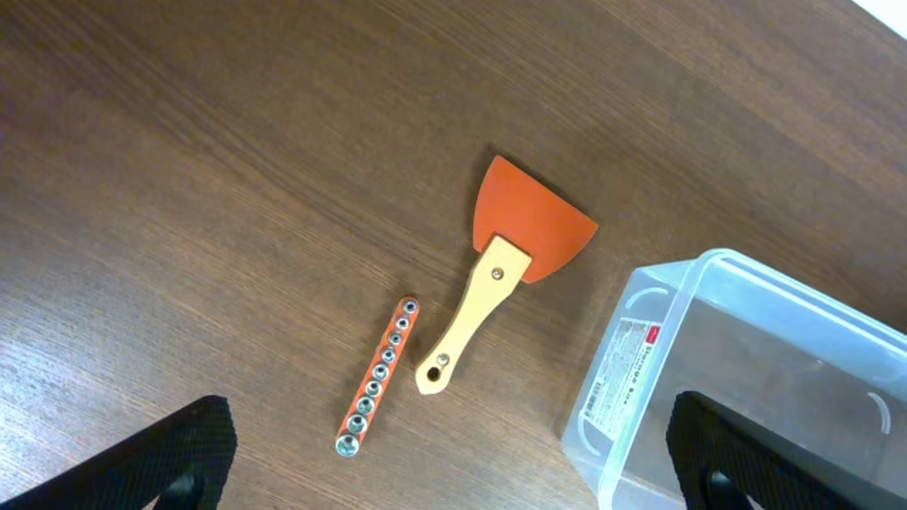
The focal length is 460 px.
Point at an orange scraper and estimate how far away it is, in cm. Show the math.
Location: (533, 231)
Edges: (416, 377), (548, 189)
Size in pixels = √((548 - 416)² + (377 - 189)²) = 230 px
True size ≈ 17.4 cm
Distance = focal length · true size / size in pixels = 460 · 17.4 / 230 = 34.8 cm
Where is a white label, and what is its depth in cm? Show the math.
Location: (612, 398)
Edges: (601, 431), (641, 321)
Size in pixels = √((641 - 601)² + (431 - 321)²) = 117 px
True size ≈ 8.0 cm
Distance = focal length · true size / size in pixels = 460 · 8.0 / 117 = 31.5 cm
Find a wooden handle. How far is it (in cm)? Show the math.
Location: (502, 264)
Edges: (420, 388), (514, 247)
Size in pixels = √((514 - 420)² + (388 - 247)²) = 169 px
True size ≈ 12.7 cm
Distance = focal length · true size / size in pixels = 460 · 12.7 / 169 = 34.6 cm
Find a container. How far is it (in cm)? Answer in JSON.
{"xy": [723, 330], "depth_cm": 39.1}
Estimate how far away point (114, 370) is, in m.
0.321
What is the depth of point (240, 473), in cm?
33.1
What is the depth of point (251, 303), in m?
0.336
